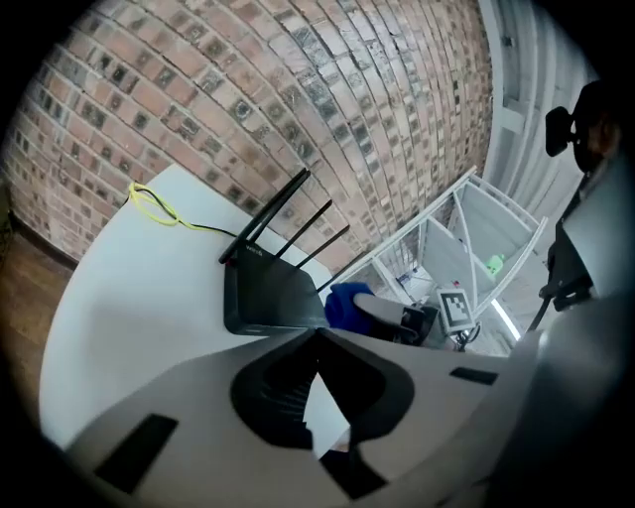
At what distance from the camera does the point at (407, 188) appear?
about 26.2 inches

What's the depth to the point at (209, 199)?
about 13.1 inches

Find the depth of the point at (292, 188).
about 8.0 inches

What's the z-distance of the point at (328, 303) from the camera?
about 8.4 inches

